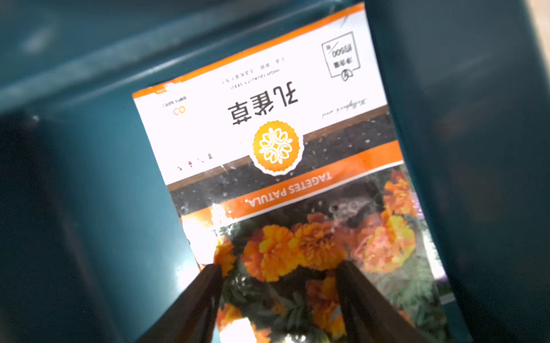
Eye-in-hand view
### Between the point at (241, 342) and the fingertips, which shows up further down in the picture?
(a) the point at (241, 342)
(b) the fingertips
(a)

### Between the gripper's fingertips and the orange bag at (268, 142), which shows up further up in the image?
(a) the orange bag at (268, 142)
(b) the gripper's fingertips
(a)

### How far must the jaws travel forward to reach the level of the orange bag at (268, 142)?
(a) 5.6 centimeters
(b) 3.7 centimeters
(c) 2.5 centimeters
(c)

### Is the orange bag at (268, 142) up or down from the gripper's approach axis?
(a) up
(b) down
(a)

